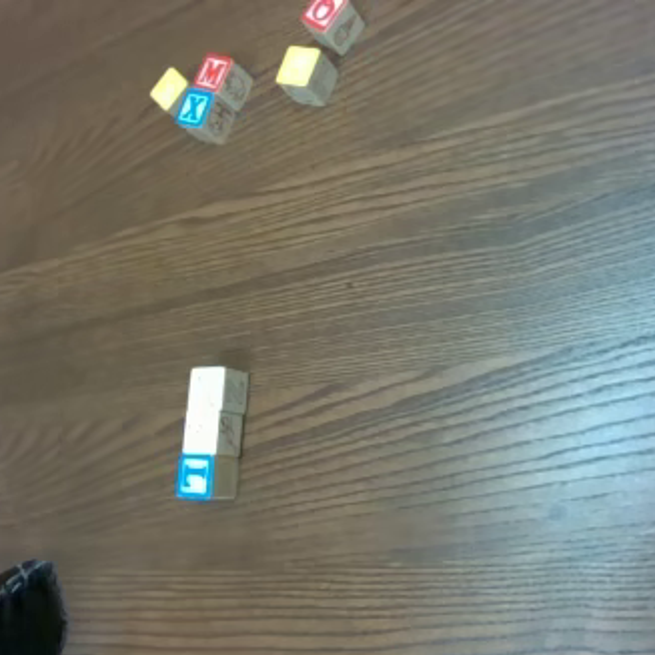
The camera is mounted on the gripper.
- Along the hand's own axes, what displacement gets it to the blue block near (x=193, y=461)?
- 127 mm left / 182 mm down / 309 mm forward
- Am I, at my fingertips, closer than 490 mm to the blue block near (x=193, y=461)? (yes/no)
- yes
